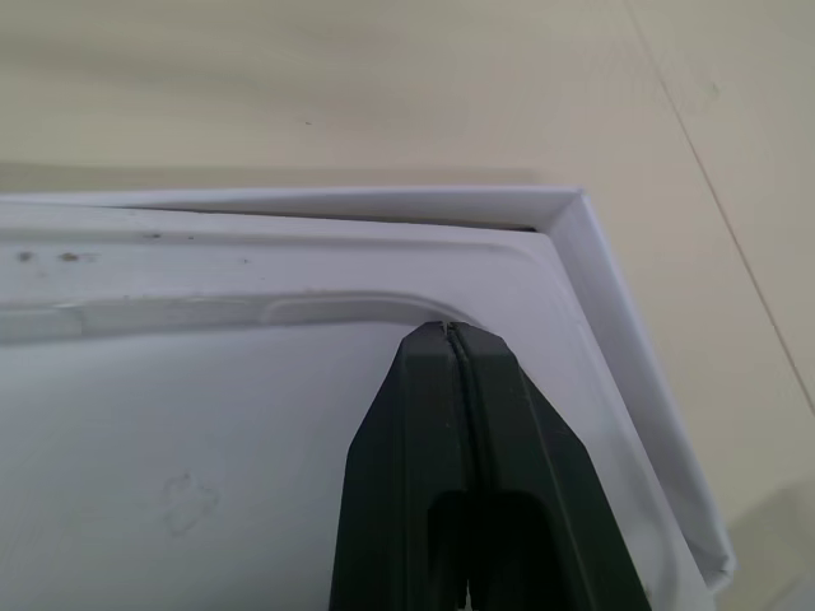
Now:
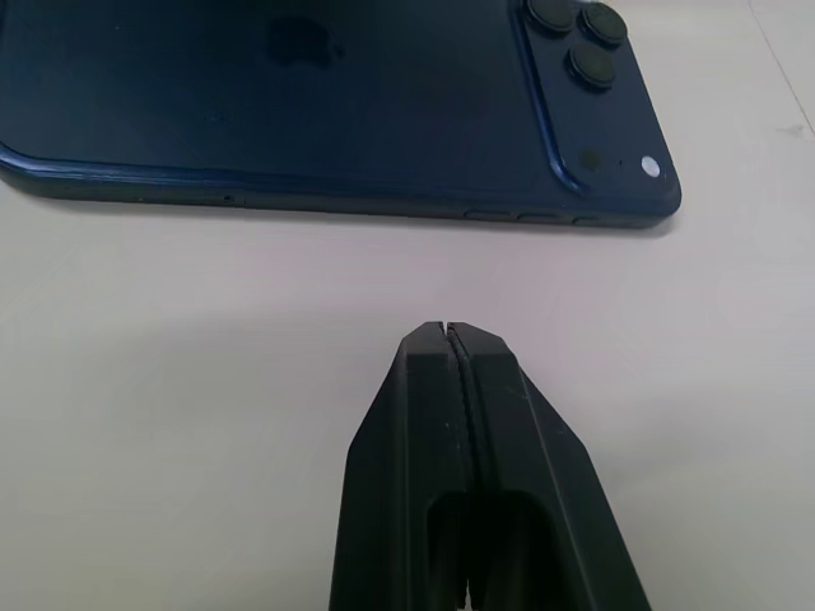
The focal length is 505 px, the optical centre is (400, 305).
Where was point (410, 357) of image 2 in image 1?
on the gripper
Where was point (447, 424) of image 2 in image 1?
on the gripper
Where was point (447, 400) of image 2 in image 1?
on the gripper
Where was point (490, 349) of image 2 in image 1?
on the gripper
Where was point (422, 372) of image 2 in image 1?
on the gripper
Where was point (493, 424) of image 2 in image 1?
on the gripper
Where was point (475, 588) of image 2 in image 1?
on the gripper
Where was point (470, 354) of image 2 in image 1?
on the gripper
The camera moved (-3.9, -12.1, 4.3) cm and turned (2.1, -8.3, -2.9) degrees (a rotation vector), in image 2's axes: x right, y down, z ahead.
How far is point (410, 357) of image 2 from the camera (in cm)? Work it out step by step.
Same point in image 1: it moves with the camera, so can't triangulate
Depth: about 7.6 cm
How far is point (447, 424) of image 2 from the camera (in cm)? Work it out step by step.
Same point in image 1: it moves with the camera, so can't triangulate
Depth: about 6.4 cm
